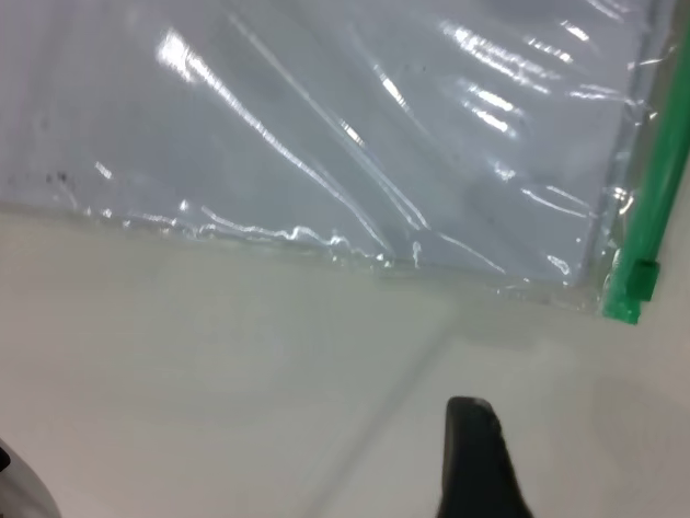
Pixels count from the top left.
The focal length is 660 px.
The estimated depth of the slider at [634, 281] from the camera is 20.1 centimetres.
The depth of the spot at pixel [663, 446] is 21.9 centimetres.
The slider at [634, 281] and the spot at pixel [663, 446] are 6.0 centimetres apart.
